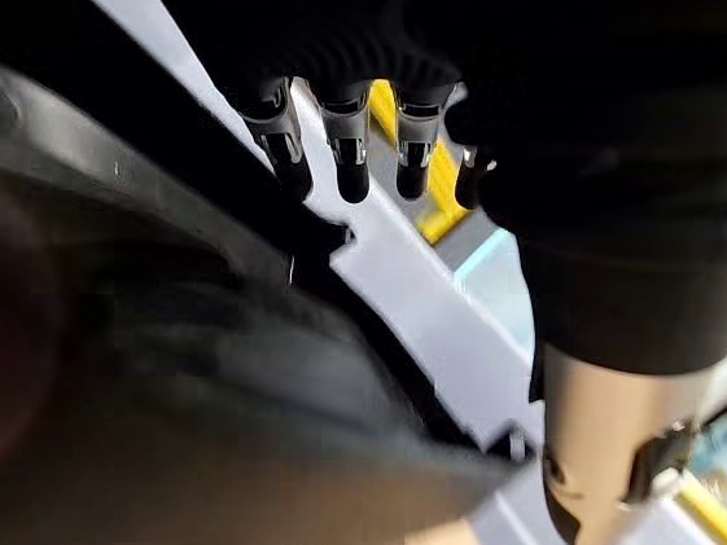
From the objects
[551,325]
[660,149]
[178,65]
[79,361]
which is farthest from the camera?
[178,65]

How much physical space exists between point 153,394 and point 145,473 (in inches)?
0.87

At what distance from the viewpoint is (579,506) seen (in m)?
0.13

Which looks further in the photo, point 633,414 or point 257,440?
point 257,440

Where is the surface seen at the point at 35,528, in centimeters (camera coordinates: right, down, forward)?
(-8.0, 6.3, 9.8)

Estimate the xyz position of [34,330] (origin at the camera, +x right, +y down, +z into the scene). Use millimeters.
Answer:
(-88, 16, 111)

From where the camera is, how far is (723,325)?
6.9cm

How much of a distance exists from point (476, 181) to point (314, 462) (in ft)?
0.40

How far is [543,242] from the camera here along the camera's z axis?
70mm

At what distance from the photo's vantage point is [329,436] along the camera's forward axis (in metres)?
0.16

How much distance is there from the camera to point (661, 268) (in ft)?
0.20

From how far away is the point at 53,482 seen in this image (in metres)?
0.10

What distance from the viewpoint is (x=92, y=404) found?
113 mm

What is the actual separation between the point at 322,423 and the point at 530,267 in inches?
4.37

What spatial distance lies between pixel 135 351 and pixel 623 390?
13.2cm

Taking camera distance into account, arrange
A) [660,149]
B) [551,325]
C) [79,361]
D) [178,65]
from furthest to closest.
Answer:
[178,65] → [79,361] → [551,325] → [660,149]

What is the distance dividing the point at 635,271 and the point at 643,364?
0.02 meters

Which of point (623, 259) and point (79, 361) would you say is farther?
point (79, 361)

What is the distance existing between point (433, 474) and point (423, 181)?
143 mm

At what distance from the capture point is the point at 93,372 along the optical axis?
4.60 inches

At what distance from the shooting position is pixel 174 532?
0.388 feet

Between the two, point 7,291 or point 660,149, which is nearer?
point 660,149

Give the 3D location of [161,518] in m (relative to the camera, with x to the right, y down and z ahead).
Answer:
(-0.059, 0.072, 0.117)
